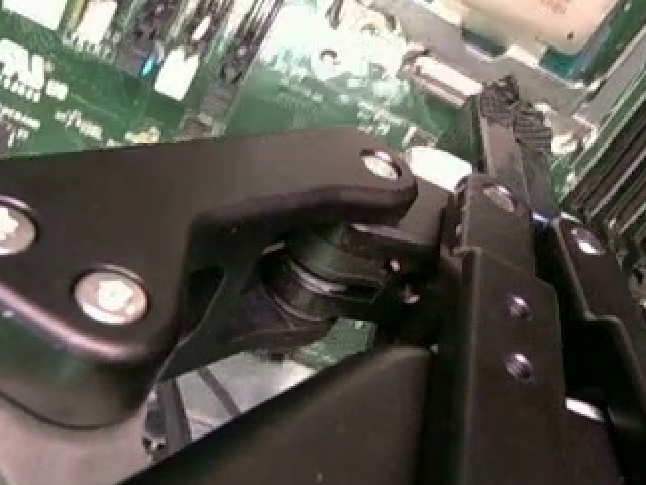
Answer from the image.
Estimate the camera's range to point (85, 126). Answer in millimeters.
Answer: The camera is 213mm from point (85, 126).
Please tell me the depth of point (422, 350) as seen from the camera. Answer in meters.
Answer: 0.090m, roughly.
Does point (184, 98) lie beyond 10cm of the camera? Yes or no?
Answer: yes
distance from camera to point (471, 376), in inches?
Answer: Approximately 3.1in.
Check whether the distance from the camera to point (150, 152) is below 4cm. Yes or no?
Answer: no
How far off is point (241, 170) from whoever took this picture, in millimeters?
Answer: Its depth is about 98mm.
